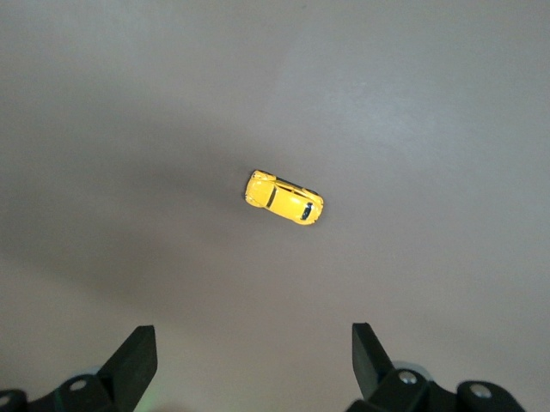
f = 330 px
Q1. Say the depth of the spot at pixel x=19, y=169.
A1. 48.0 centimeters

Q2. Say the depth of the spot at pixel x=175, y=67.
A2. 43.5 centimeters

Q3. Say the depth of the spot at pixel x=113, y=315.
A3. 53.3 centimeters

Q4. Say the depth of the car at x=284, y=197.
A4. 42.3 centimeters

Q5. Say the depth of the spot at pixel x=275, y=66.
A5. 42.9 centimeters

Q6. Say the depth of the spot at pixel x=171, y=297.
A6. 51.9 centimeters

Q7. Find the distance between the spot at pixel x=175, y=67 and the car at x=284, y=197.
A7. 22.4 centimeters

